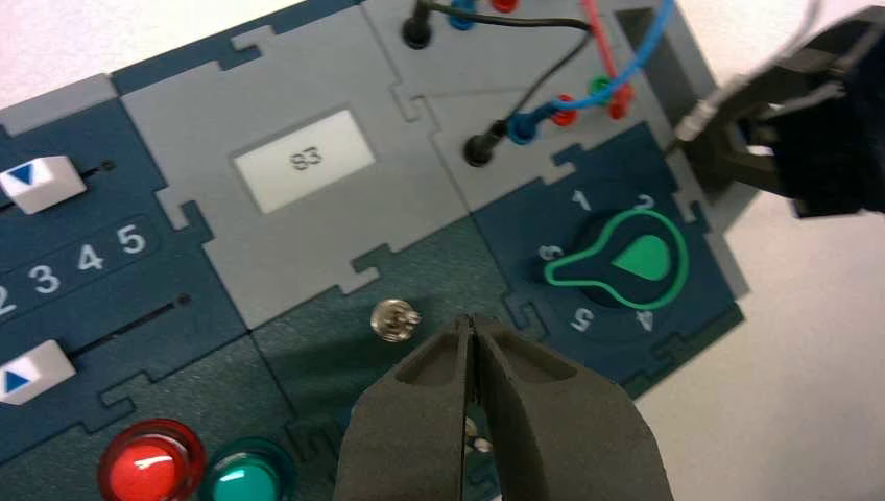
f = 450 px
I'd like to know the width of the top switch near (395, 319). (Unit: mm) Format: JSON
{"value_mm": 19}
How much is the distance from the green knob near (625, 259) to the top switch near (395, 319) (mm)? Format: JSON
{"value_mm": 97}
